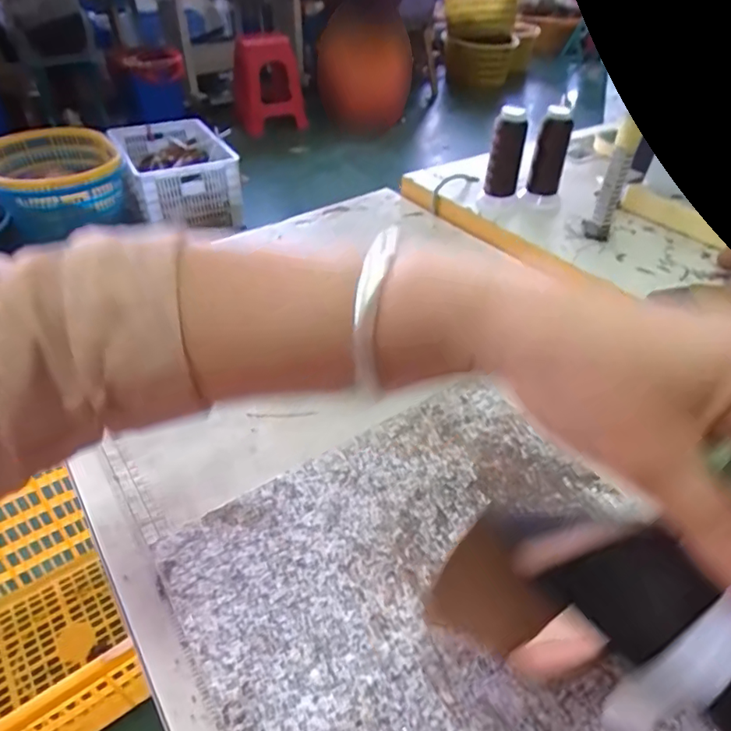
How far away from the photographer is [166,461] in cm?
45.2

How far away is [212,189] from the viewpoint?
91.11 inches

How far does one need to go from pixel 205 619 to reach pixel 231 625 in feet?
0.055

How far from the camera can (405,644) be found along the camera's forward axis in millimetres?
320

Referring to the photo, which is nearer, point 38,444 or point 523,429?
point 38,444

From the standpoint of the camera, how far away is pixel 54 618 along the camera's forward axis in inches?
41.19

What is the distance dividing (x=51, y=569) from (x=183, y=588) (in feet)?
3.157

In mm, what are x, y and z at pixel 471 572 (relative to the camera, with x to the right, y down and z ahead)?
(47, 92, 241)

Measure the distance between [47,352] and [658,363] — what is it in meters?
0.208

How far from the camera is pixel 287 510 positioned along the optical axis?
1.276ft

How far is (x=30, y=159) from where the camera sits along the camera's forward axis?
2350 millimetres

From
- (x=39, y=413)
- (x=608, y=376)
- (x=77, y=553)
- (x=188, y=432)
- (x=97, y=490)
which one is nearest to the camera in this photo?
(x=608, y=376)

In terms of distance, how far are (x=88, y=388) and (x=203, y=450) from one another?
0.842ft

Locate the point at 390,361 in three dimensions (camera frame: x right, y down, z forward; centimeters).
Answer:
(0.9, -0.2, 19.8)

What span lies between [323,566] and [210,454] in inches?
6.03

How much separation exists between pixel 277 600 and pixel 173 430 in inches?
7.86

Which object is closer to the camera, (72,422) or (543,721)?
(72,422)

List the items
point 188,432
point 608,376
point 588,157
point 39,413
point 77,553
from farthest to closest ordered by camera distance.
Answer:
point 77,553 → point 588,157 → point 188,432 → point 39,413 → point 608,376

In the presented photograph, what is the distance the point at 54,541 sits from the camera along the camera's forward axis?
109.4cm

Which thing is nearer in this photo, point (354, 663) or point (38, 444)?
point (38, 444)

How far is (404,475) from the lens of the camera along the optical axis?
0.412 meters

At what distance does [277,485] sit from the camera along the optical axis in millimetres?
406

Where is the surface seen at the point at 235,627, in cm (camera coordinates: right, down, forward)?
(-7.8, 15.8, 32.8)
